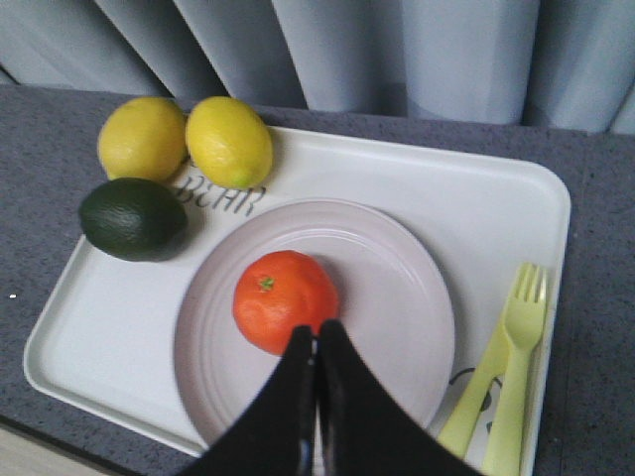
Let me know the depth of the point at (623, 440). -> About 11.3 inches from the camera.
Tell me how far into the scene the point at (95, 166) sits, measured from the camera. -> Looks like 18.9 inches.
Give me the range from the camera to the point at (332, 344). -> Close to 3.9 inches.
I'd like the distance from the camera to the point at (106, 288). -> Maybe 16.2 inches.
